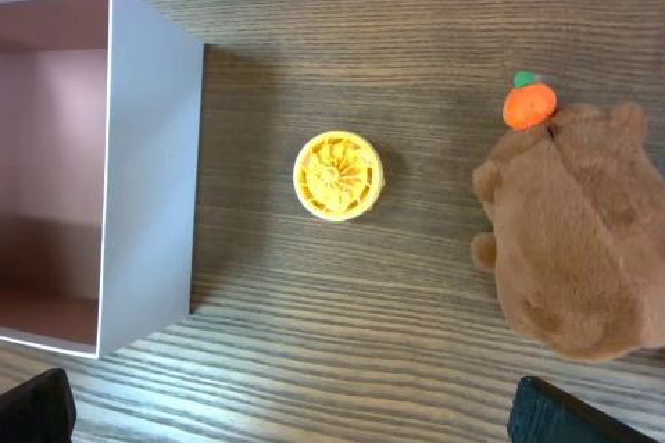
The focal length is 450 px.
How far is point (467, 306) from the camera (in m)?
0.263
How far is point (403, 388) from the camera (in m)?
0.276
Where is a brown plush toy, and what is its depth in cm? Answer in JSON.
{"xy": [599, 250], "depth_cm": 16.3}
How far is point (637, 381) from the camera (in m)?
0.240
